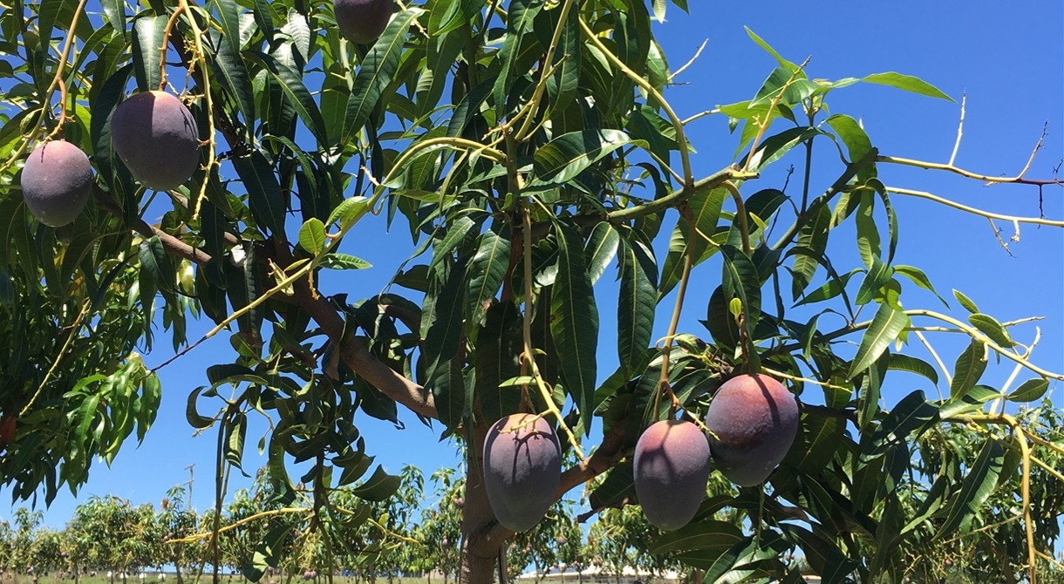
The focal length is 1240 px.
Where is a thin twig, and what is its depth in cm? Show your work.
Pixel: (649, 91)
Opposite edges: (581, 17), (694, 181)
Size in pixels = sqrt((694 - 581)^2 + (181 - 17)^2) = 199 px
Real size: about 18.8 cm
Distance = focal length * real size / size in pixels = 1240 * 18.8 / 199 = 117.1 cm
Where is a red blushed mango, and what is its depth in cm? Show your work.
Pixel: (521, 469)
Opposite edges: (519, 530), (523, 414)
Size in pixels = sqrt((523 - 519)^2 + (530 - 414)^2) = 116 px
Real size: about 10.6 cm
Distance = focal length * real size / size in pixels = 1240 * 10.6 / 116 = 113.3 cm
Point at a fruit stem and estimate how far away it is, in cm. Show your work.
Pixel: (528, 332)
Opposite edges: (518, 177), (580, 458)
Size in pixels = sqrt((580 - 518)^2 + (458 - 177)^2) = 288 px
Real size: about 26.3 cm
Distance = focal length * real size / size in pixels = 1240 * 26.3 / 288 = 113.2 cm
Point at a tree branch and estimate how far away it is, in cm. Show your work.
Pixel: (364, 356)
Opposite edges: (294, 288), (438, 418)
Size in pixels = sqrt((438 - 294)^2 + (418 - 288)^2) = 194 px
Real size: about 24.7 cm
Distance = focal length * real size / size in pixels = 1240 * 24.7 / 194 = 157.9 cm
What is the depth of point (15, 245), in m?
1.617
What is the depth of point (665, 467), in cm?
113.3
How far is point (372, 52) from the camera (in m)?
1.360
